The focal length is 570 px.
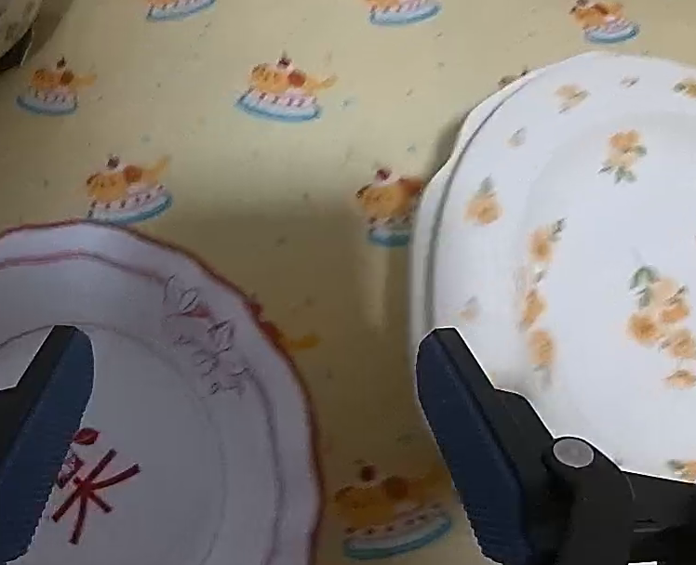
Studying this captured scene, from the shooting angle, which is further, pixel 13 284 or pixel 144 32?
pixel 144 32

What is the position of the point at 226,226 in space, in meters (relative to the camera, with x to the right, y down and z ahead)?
(-0.048, -0.022, 0.223)

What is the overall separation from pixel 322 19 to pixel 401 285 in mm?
141

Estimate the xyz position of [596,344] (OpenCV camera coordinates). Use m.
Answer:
(0.090, 0.025, 0.193)

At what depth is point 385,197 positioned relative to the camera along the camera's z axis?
0.750ft

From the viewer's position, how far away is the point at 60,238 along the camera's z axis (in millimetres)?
184

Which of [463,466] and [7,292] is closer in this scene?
[463,466]

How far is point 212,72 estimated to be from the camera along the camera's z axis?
9.77 inches

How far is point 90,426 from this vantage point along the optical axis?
188mm

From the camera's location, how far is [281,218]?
0.736ft

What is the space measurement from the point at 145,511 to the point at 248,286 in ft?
0.303

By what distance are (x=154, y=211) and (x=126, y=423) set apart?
8.8 cm

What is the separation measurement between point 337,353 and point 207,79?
0.139m

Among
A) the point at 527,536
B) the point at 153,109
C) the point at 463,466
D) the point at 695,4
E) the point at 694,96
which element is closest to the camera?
the point at 527,536

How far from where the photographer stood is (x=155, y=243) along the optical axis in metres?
0.184

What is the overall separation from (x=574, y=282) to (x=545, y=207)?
0.029 meters

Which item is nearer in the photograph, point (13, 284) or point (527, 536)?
point (527, 536)

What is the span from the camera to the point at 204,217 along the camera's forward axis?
22.4cm

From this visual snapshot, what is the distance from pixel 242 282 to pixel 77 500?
0.339 ft

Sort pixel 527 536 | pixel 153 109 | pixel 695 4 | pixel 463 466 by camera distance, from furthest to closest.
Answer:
pixel 695 4
pixel 153 109
pixel 463 466
pixel 527 536

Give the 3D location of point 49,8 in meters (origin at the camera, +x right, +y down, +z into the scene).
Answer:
(-0.166, -0.152, 0.264)

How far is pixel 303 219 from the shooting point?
0.225m

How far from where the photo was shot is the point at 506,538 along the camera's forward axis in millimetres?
78
